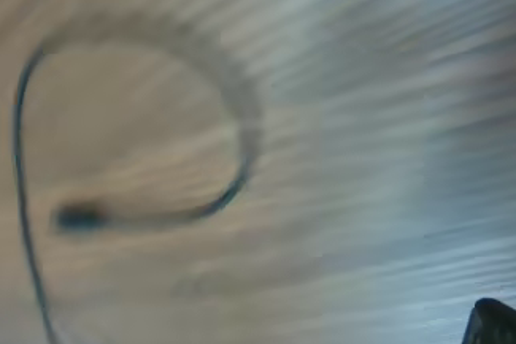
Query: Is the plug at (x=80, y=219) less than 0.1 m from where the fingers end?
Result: no
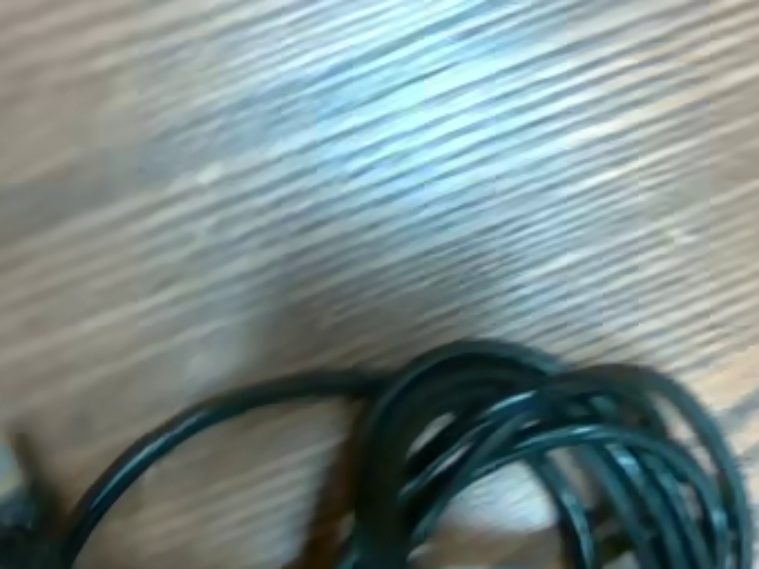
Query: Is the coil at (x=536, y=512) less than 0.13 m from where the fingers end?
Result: yes
